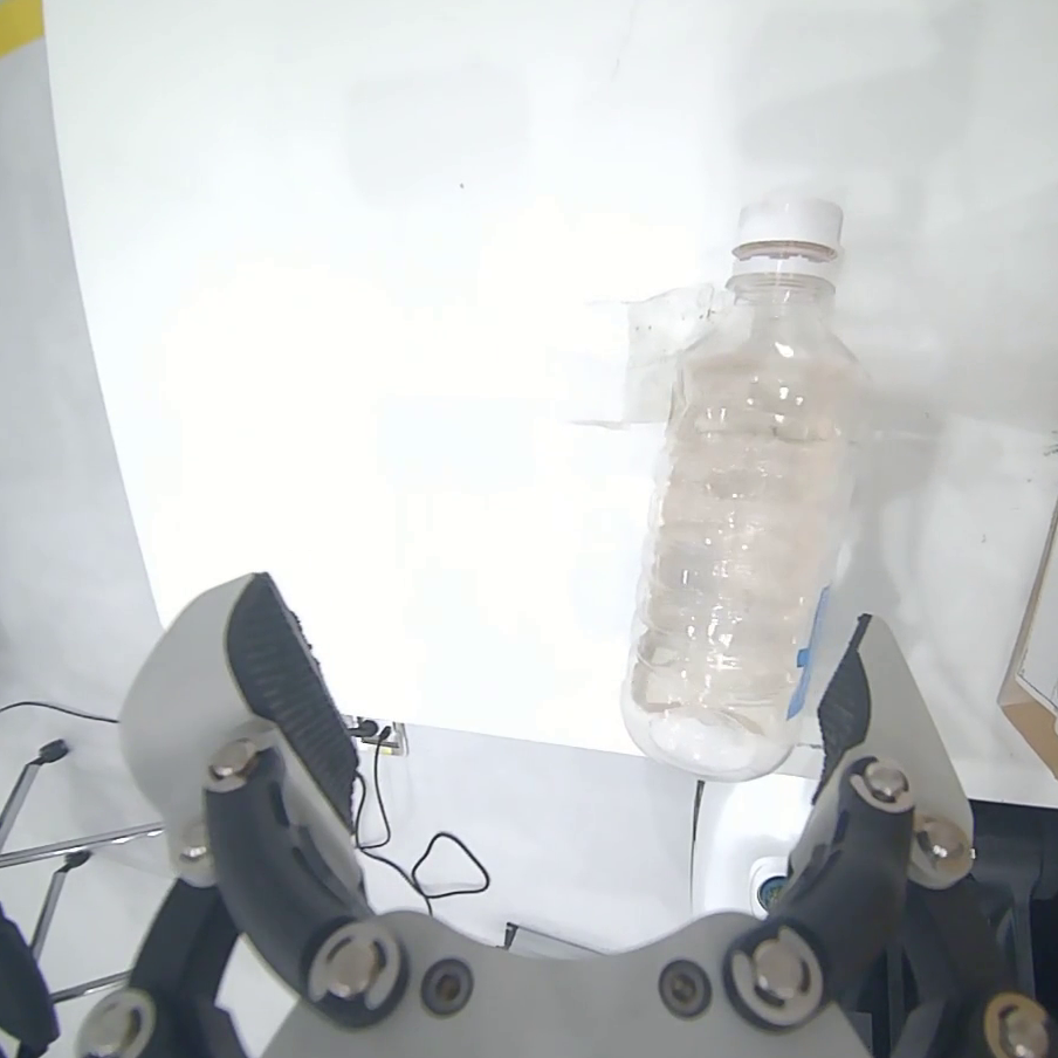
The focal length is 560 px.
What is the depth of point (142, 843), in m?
1.44
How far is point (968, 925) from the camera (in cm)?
7.4
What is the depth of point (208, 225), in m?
0.23
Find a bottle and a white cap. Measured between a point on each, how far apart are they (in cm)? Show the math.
Bottle: pixel (761, 434), depth ≈ 15.3 cm
White cap: pixel (782, 233), depth ≈ 14.6 cm
Difference across the image ≈ 5.3 cm
Depth difference = 15.3 - 14.6 = 0.7 cm
Total distance = sqrt(difference across the image^2 + depth difference^2) = sqrt(5.3^2 + 0.7^2) = 5.3 cm
